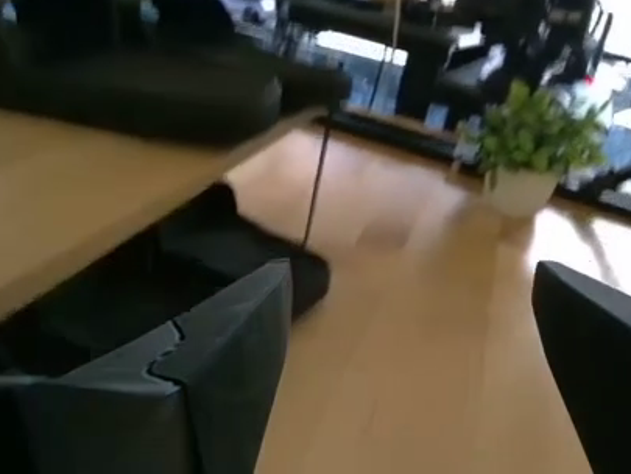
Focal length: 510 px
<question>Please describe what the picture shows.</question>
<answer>The picture shows a blurry indoor scene with dark gripper jaws in the foreground, a light wood-toned surface, several dark objects, and a leafy green plant in a pale pot near a glass-like background.</answer>
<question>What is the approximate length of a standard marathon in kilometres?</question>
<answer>Approximately 42.2 kilometres.</answer>
<question>How far is it, along the gripper's heading, from the fingertips to the point near (22, 186) in cm?</question>
<answer>9.8 cm along the approach axis.</answer>
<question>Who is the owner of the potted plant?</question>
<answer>The photo does not show who owns the potted plant.</answer>
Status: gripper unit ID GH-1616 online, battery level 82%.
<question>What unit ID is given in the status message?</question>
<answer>GH-1616</answer>
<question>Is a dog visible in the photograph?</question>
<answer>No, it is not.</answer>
<question>Is the point near (22, 186) found on the right side of the jaws from the camera's view?</question>
<answer>No.</answer>
